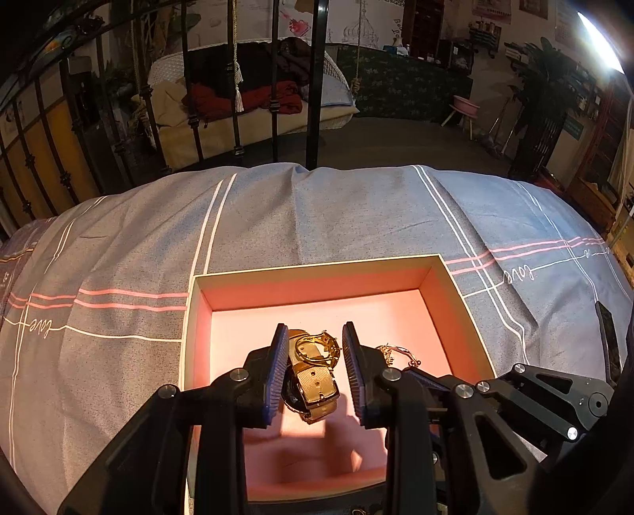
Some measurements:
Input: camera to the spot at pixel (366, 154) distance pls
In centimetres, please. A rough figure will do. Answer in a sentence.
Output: The estimated depth of the spot at pixel (366, 154) from the camera is 146 centimetres.
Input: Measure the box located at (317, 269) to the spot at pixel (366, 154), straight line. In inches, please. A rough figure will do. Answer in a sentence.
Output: The vector from the box located at (317, 269) to the spot at pixel (366, 154) has a length of 60 inches.
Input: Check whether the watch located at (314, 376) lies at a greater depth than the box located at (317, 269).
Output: no
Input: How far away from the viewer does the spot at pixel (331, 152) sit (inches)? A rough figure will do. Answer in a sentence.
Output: The distance between the lens and the spot at pixel (331, 152) is 56 inches.
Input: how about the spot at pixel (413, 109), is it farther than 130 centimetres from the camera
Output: yes
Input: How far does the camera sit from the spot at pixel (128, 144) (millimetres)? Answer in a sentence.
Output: The camera sees the spot at pixel (128, 144) at a depth of 1170 millimetres.
